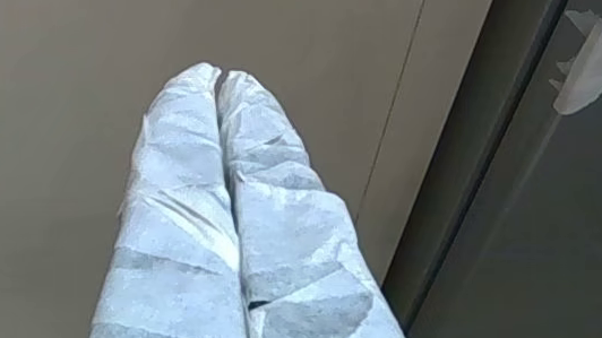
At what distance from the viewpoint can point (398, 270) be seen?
98.7 cm

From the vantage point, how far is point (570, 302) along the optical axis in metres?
1.028

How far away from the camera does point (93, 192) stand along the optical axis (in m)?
0.669

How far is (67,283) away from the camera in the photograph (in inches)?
30.30

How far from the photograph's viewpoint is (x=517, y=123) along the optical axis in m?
0.731

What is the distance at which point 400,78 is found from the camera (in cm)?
70.3

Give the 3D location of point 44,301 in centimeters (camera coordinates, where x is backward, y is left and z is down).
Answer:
(-78.2, 28.1, 14.7)

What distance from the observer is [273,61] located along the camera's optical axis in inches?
24.47

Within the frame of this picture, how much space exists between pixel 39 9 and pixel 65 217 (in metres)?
0.251

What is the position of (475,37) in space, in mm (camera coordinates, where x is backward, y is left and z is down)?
(-697, -151, -118)

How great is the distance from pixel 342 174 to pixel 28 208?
319 mm

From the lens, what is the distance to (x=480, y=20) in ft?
2.240

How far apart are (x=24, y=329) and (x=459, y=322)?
1.726 ft

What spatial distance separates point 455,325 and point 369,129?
1.131 ft

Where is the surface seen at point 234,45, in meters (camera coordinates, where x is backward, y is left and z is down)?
(-0.593, 0.055, -0.100)

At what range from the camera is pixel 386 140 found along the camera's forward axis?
768mm

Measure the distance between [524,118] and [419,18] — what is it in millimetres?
145
